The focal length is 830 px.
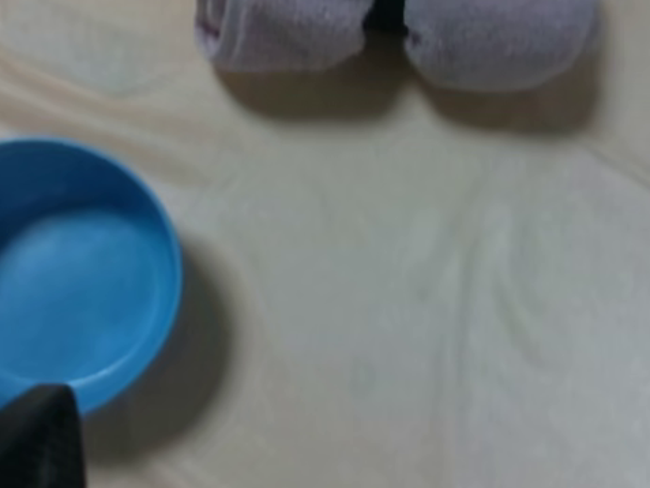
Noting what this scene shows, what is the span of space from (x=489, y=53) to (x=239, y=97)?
126 millimetres

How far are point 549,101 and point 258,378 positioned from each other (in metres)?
0.202

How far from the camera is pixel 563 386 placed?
39.7 cm

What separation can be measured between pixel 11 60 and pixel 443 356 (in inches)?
9.67

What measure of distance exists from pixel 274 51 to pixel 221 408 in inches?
6.34

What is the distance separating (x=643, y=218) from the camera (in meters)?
0.416

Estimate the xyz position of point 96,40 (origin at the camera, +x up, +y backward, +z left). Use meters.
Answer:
(0.097, -0.403, 0.109)

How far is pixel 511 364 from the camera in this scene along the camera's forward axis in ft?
1.301

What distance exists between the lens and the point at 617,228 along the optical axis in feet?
1.357

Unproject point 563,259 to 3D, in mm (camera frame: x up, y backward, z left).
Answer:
(-8, -408, -119)

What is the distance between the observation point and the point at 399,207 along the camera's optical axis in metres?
0.405

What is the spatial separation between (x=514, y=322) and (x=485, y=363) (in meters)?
0.025

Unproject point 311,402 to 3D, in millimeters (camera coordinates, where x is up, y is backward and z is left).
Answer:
(-73, -385, 6)

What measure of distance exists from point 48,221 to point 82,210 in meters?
0.015

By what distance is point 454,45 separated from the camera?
0.347 m

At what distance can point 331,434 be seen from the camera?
1.256ft

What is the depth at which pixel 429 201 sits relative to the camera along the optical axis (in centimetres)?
40.7

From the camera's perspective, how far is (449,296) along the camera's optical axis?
0.399 m
